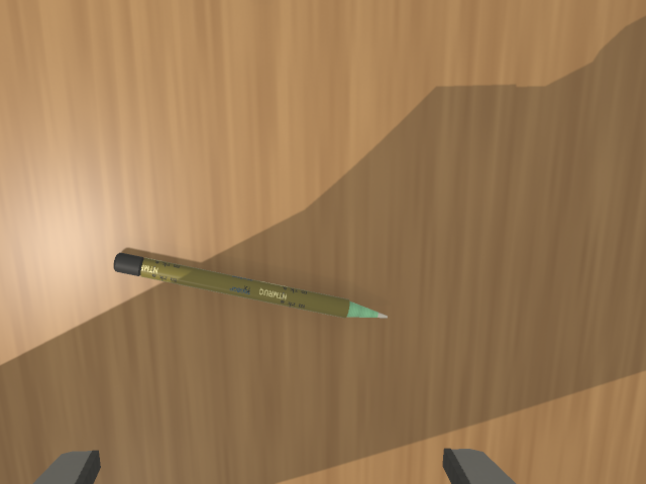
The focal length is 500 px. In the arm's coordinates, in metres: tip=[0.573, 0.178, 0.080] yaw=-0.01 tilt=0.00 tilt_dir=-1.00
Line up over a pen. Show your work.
Pen: at (240, 286)
Going straight down, the gripper lands at: (266, 302)
Offset right in the image: about -0.010 m
Offset up in the image: about 0.008 m
Image right, in the arm's axes = (cos(yaw), sin(yaw)) = (cos(-0.01), sin(-0.01)) = (1.000, -0.010)
Image up, in the arm's axes = (-sin(yaw), cos(yaw)) = (0.010, 1.000)
Move = offset right * image right + offset up * image up = -0.010 * (1.000, -0.010) + 0.008 * (0.010, 1.000) = (-0.010, 0.008) m
New position = tip + move = (0.573, 0.178) + (-0.010, 0.008) = (0.563, 0.186) m
Length of the move = sqrt((-0.010)^2 + 0.008^2) = 0.013 m
Lined up before the move (within 0.02 m)? 0.013 < 0.02, so yes
